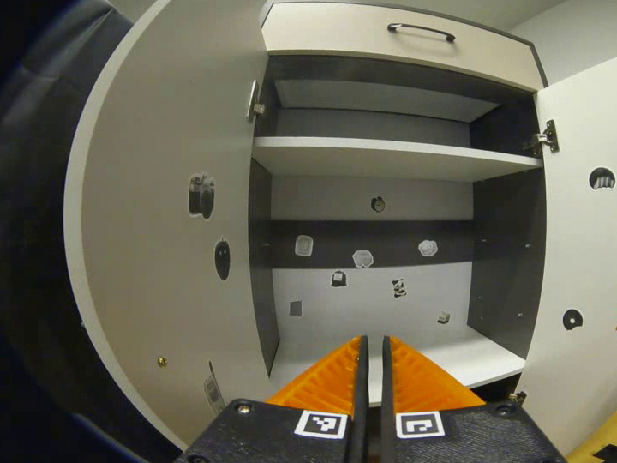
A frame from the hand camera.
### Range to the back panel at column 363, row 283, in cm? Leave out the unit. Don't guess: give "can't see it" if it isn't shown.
62.6

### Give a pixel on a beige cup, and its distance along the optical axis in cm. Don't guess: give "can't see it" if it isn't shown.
can't see it

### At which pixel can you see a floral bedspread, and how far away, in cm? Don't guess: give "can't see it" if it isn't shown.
can't see it

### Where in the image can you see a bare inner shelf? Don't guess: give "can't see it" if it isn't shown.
column 388, row 157

